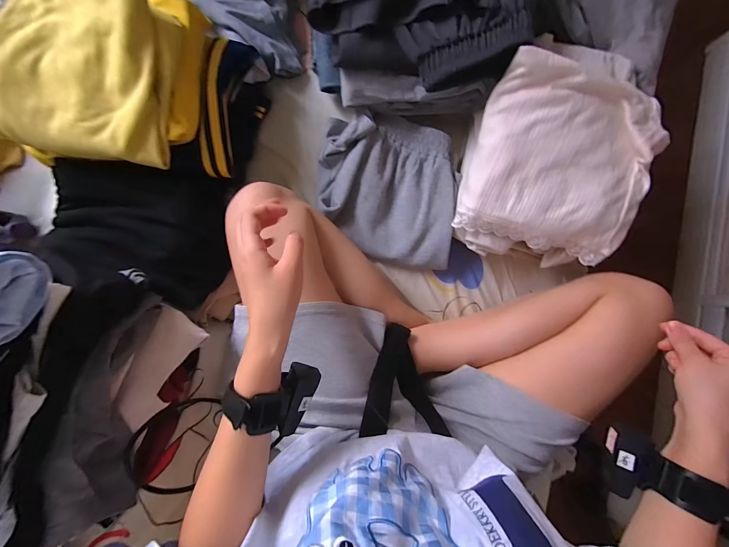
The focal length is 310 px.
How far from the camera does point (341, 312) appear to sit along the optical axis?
41.3cm

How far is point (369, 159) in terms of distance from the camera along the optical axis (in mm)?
490

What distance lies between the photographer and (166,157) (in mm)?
392

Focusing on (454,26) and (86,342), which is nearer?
(86,342)

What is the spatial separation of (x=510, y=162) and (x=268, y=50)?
405 mm

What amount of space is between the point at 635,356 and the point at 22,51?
85.6 centimetres

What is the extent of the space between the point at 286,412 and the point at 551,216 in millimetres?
428

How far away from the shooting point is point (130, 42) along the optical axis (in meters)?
0.351

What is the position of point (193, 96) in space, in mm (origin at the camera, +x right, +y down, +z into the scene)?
(-224, -230, 402)

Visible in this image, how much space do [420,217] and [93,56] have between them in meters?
0.463

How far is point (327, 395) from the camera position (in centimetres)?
39.7

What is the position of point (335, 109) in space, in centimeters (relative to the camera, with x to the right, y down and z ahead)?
(-4.9, -28.0, 52.6)

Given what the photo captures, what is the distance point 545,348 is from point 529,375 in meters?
0.050

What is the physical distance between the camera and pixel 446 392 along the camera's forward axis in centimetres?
45.1

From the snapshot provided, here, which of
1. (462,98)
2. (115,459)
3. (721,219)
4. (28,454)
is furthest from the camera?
(721,219)

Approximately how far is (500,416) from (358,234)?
33.4 centimetres

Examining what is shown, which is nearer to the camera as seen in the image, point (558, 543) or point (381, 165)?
point (558, 543)

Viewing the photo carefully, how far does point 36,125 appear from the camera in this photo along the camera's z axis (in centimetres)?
36.2

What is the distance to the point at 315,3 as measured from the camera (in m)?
0.410

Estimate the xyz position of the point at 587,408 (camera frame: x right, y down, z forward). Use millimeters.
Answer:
(313, 190, 431)

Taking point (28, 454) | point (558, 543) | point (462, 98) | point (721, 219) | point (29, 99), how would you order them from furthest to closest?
point (721, 219), point (462, 98), point (29, 99), point (28, 454), point (558, 543)

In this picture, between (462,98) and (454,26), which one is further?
(462,98)

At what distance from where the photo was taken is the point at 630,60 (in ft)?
1.577
